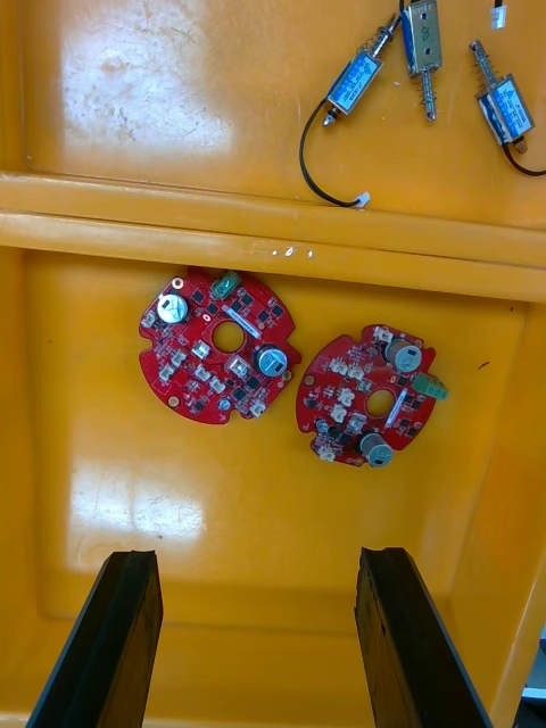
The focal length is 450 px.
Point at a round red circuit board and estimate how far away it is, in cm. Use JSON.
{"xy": [182, 362], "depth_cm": 26.0}
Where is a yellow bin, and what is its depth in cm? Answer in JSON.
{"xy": [116, 152], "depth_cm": 24.2}
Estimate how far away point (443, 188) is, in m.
0.250
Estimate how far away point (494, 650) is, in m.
0.275
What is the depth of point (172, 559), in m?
0.314
